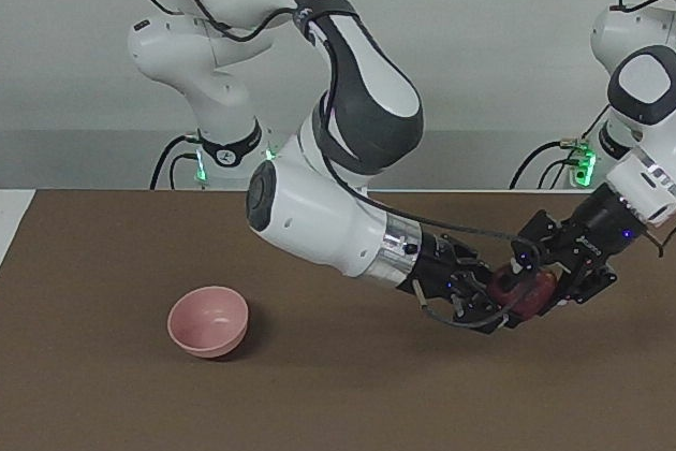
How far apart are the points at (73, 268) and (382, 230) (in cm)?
69.9
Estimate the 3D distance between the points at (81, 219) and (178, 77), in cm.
31.0
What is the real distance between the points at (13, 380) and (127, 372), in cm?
16.8
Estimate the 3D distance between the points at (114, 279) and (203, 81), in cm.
37.9
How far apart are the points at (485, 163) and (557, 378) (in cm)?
116.7
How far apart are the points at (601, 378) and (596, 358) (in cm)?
3.5
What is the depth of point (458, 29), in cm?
167.5
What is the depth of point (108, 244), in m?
1.153
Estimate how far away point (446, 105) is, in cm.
185.4
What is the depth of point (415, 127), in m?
0.655
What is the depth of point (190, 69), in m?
1.124
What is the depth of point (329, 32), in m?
0.647
